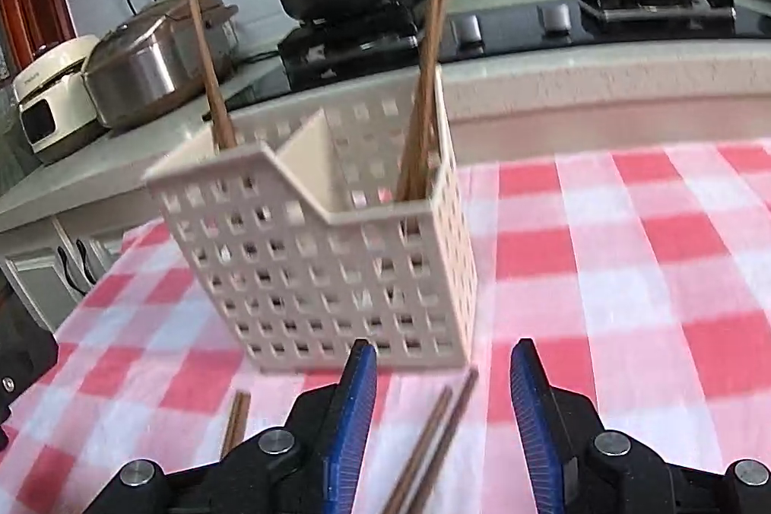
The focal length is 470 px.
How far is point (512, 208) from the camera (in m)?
0.389
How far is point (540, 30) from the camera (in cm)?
53.2
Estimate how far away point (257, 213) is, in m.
0.208
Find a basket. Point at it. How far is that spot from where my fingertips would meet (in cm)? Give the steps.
Where the fingertips would meet: at (444, 369), depth ≈ 12.9 cm
Basket: at (292, 230), depth ≈ 21.0 cm
Ahead = object depth − fingertip depth = 21.0 − 12.9 = 8.1 cm
Right of the fingertips ≈ -7.0 cm
Down from the fingertips ≈ -4.1 cm
Distance = √(ahead² + right² + down²) = √(8.1² + (-7.0)² + (-4.1)²) = 11.5 cm
